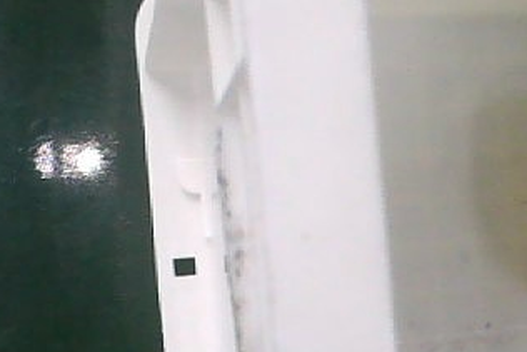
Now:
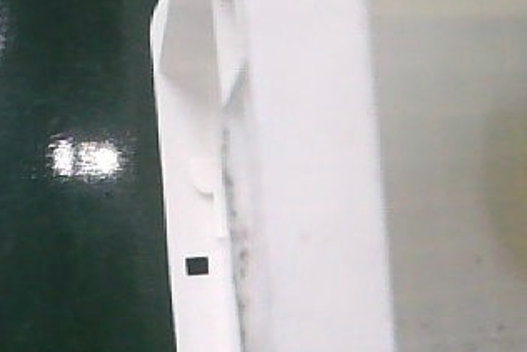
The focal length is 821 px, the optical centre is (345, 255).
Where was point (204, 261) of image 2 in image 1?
[191, 261]
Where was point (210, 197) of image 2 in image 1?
[198, 198]
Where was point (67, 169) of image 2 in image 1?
[48, 172]
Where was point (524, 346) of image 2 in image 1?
[510, 347]
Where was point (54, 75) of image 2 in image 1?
[34, 77]
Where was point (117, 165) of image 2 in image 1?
[99, 168]
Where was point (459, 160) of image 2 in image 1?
[444, 162]
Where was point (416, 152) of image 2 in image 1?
[400, 153]
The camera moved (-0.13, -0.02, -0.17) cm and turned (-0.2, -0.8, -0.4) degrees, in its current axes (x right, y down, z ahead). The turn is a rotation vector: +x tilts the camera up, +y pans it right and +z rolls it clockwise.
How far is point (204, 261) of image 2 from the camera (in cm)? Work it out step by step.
Same point in image 1: (191, 261)
Lens distortion: small
Corrected for the turn = (191, 261) rotated by (0.2, 0.8, 0.4) degrees = (203, 257)
Parallax in y = 257 - 261 = -4 px, too small to triangulate
Estimated depth ≈ 26.8 cm
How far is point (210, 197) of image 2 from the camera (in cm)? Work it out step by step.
Same point in image 1: (198, 198)
Lens distortion: small
Corrected for the turn = (198, 198) rotated by (0.2, 0.8, 0.4) degrees = (210, 194)
Parallax in y = 194 - 197 = -3 px, too small to triangulate
Estimated depth ≈ 27.3 cm
